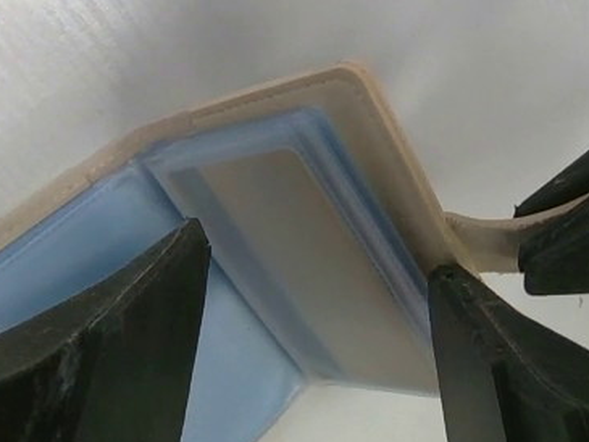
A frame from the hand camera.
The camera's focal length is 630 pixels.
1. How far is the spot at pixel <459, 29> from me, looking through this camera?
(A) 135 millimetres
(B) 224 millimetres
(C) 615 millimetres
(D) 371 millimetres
B
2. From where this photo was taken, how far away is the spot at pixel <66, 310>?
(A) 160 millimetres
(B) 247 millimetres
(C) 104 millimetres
C
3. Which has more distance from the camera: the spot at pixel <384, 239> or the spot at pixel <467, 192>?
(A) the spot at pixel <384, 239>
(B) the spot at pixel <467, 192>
B
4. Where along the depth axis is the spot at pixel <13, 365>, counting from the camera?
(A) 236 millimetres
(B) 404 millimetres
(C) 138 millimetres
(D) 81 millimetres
D
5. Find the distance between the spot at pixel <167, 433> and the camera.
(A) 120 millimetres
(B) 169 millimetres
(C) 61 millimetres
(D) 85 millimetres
A
